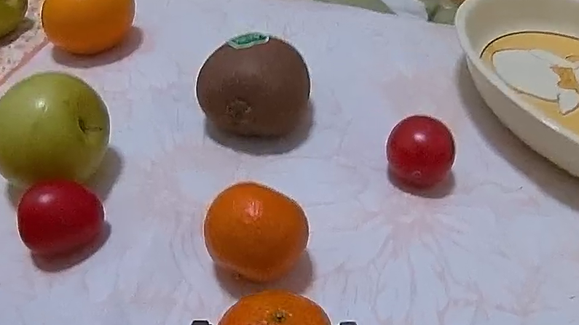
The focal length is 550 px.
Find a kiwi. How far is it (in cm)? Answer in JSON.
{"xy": [253, 88], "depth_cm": 23.7}
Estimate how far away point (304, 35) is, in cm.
33.1
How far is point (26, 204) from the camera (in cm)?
19.8
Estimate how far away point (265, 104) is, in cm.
23.8
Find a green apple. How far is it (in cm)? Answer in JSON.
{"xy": [50, 124], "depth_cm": 20.4}
